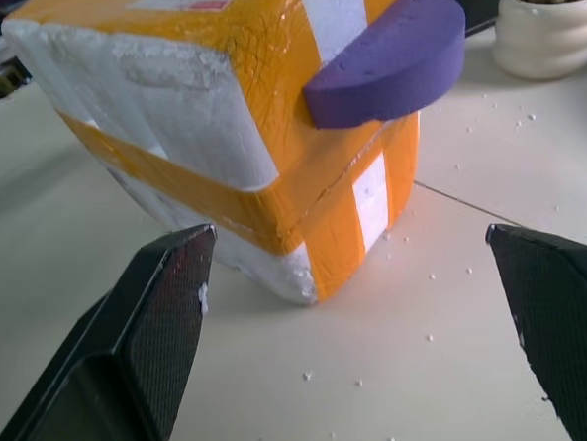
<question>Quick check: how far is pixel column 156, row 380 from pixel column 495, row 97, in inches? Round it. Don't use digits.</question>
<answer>seventeen inches</answer>
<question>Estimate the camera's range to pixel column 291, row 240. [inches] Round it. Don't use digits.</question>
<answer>eight inches</answer>
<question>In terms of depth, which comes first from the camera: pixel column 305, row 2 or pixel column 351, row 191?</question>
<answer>pixel column 305, row 2</answer>
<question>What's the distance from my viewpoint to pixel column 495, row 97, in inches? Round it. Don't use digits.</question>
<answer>sixteen inches</answer>
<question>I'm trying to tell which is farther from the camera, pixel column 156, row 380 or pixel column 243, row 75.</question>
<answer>pixel column 243, row 75</answer>
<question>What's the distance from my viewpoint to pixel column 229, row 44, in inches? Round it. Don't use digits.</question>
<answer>five inches</answer>
